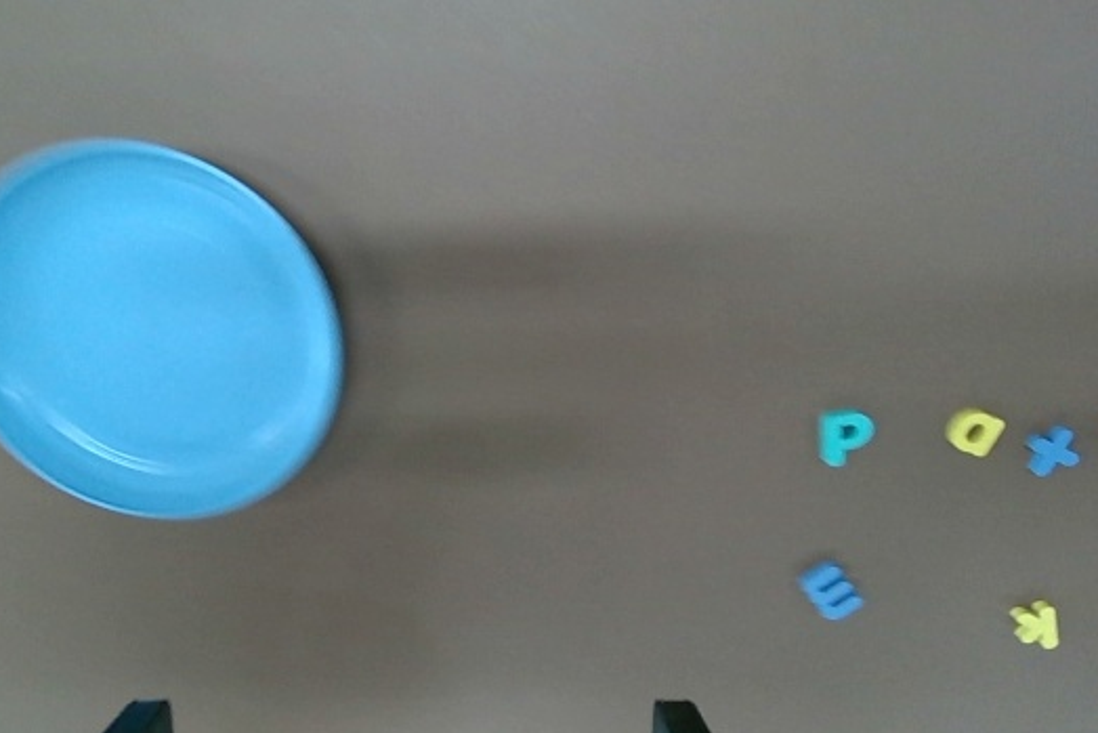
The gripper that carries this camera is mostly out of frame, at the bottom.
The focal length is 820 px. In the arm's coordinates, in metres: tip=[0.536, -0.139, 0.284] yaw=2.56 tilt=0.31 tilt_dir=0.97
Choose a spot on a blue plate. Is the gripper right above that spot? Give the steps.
Blue plate: at (139, 318)
Going straight down, the gripper lands at: (447, 313)
Error right in the picture ≈ -0.162 m
Error up in the picture ≈ 0.004 m
Picture right, in the arm's axes = (cos(yaw), sin(yaw)) = (cos(2.56), sin(2.56)) = (-0.836, 0.549)
Picture up, in the arm's axes = (-sin(yaw), cos(yaw)) = (-0.549, -0.836)
Move = error right × picture right + error up × picture up = -0.162 × (-0.836, 0.549) + 0.004 × (-0.549, -0.836) = (0.133, -0.092) m
Goal = tip + move = (0.536, -0.139) + (0.133, -0.092) = (0.669, -0.231) m
Length of the move = √(0.133² + (-0.092)²) = 0.162 m
Lined up (within 0.02 m)? 0.162 ≥ 0.02, so no
